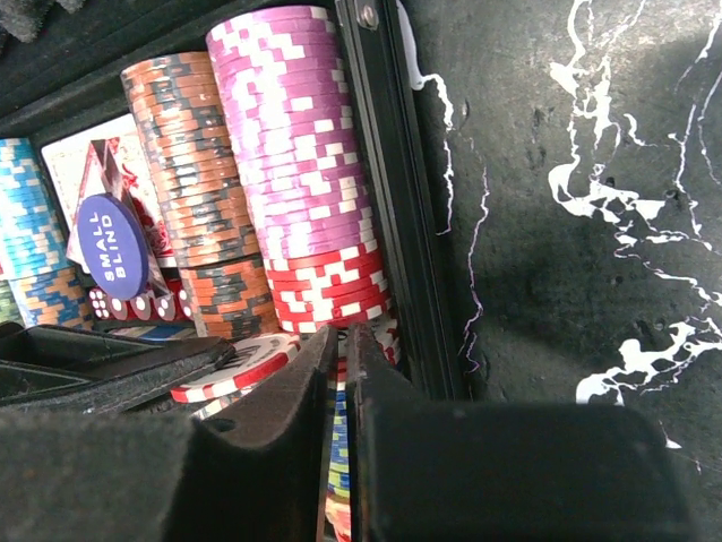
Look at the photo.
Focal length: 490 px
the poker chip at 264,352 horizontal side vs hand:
left
